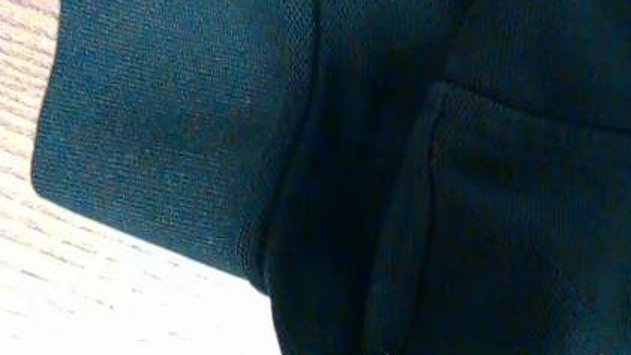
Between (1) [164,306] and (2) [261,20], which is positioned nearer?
(2) [261,20]

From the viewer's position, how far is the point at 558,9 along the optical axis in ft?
0.330

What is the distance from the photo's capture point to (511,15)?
10.3 cm

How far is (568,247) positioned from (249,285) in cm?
8.1

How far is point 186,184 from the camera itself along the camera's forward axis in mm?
119

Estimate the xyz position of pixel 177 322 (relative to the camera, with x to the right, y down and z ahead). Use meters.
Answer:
(-0.037, 0.040, 0.136)

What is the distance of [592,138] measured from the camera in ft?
0.343

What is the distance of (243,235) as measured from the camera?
116 millimetres

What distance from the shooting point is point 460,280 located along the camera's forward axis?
11.2cm

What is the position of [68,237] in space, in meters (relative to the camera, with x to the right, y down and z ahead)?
(-0.065, 0.016, 0.136)

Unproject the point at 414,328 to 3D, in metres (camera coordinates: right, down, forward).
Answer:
(0.024, 0.036, 0.114)

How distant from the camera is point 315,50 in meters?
0.110

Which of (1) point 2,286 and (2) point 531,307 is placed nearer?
(2) point 531,307

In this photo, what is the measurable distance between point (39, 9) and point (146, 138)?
0.040 meters

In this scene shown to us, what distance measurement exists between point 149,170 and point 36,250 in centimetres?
4.5

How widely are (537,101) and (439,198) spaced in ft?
0.102

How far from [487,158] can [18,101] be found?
116mm

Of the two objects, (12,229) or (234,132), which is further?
(12,229)

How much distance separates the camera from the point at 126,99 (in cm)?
12.1

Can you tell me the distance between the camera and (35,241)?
13.8 cm

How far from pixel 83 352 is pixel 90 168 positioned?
0.183 feet
